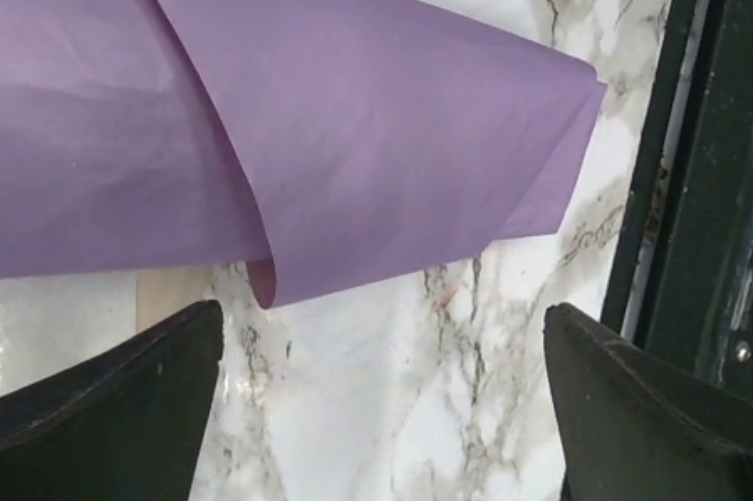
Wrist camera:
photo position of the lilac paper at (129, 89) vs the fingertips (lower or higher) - Higher.
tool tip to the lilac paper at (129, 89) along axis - 1.1 in.
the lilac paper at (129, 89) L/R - Left.
